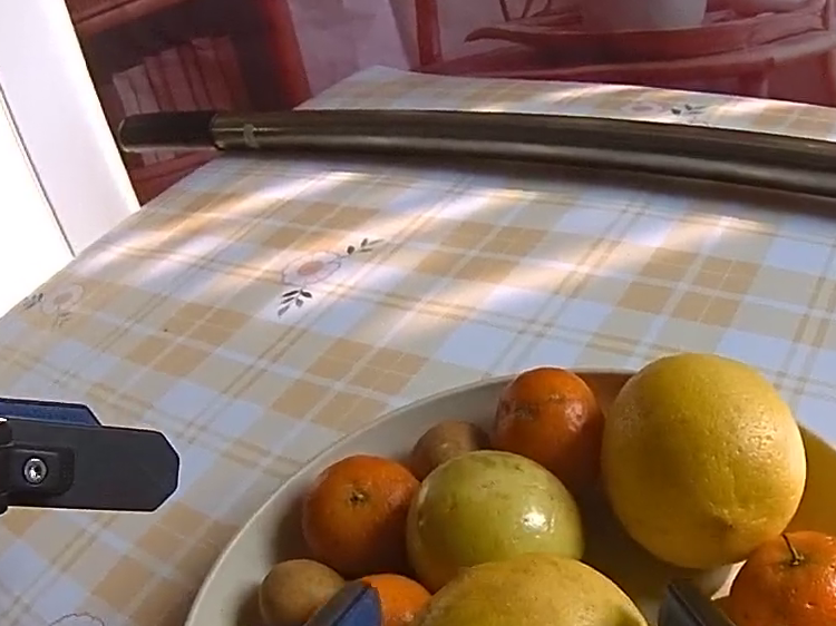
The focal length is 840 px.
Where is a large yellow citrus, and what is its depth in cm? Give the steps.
Position in the image: (703, 456)
Endpoints: (617, 514), (783, 402)
Apparent size = √((783 - 617)² + (514 - 402)²) = 200 px
Physical size ≈ 5.3 cm
Depth = focal length × physical size / apparent size = 840 × 5.3 / 200 = 22.3 cm
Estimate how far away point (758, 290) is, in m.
0.340
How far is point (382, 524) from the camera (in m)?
0.231
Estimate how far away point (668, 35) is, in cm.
71.5
